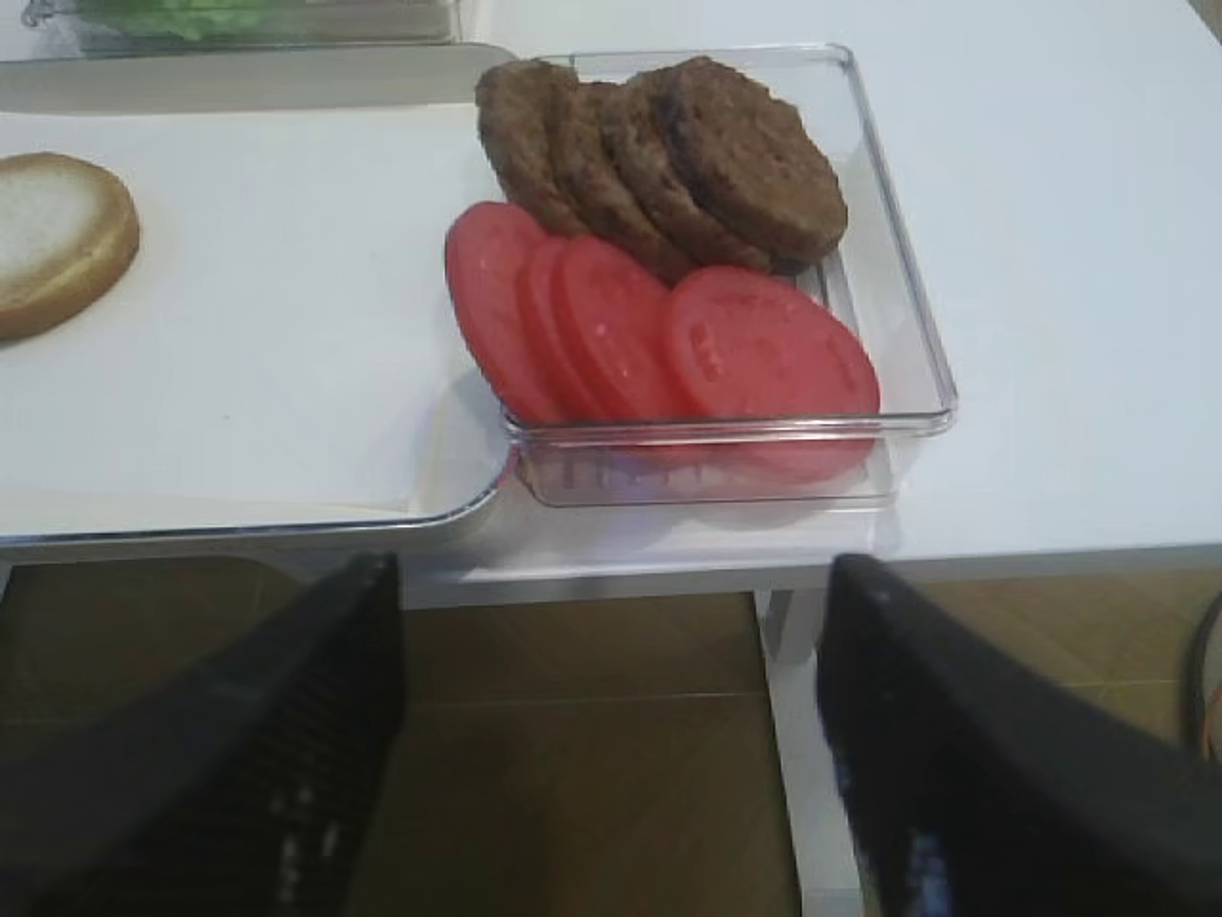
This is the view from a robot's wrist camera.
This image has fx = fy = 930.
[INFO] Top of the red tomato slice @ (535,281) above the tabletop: 6.5 centimeters
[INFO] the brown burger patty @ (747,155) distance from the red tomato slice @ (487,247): 11.3 centimeters
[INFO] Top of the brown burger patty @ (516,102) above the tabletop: 7.0 centimeters
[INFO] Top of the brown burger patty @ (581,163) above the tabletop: 6.3 centimeters
